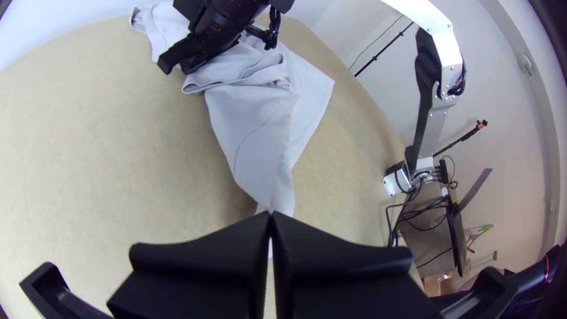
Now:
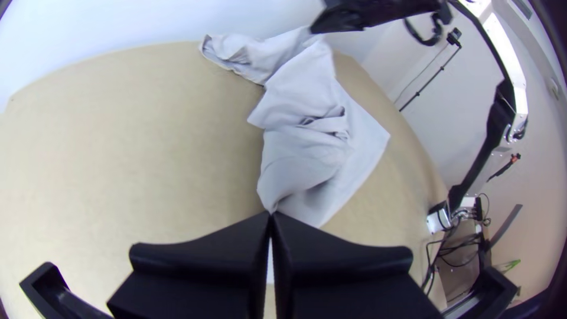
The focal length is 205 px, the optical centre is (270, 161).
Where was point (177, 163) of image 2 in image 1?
[97, 136]
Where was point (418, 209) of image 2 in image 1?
[372, 169]
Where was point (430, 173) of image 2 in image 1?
[386, 133]
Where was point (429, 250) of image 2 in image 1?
[389, 213]
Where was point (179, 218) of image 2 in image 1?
[99, 192]
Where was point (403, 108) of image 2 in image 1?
[358, 73]
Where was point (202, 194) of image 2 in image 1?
[119, 164]
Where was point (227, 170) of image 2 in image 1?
[143, 137]
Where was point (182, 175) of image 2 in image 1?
[101, 148]
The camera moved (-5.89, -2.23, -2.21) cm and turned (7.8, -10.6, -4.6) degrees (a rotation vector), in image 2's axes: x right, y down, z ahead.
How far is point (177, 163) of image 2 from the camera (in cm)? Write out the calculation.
Same point in image 1: (97, 136)
Lens distortion: too large to triangulate
Depth by eye ≈ 26.1 cm
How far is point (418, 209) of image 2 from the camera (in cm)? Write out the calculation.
Same point in image 1: (372, 169)
Lens distortion: too large to triangulate
Depth by eye ≈ 42.3 cm
